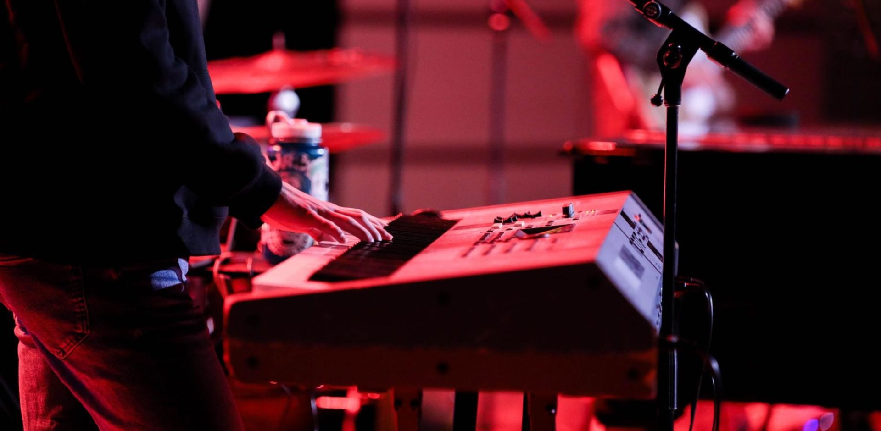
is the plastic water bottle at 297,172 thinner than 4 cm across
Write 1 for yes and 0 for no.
0
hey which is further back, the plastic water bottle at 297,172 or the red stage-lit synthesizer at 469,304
The plastic water bottle.
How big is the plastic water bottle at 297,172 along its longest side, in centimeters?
19.0 cm.
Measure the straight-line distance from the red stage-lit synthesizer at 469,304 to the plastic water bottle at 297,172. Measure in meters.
0.550 m.
